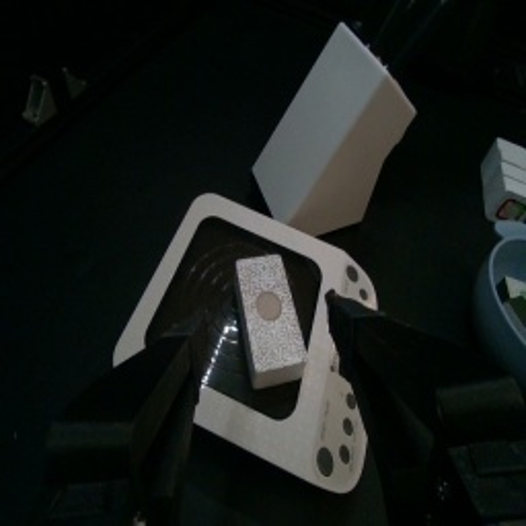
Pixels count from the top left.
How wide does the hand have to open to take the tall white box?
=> 0.094 meters, roughly.
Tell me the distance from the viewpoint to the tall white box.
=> Maybe 0.264 meters.
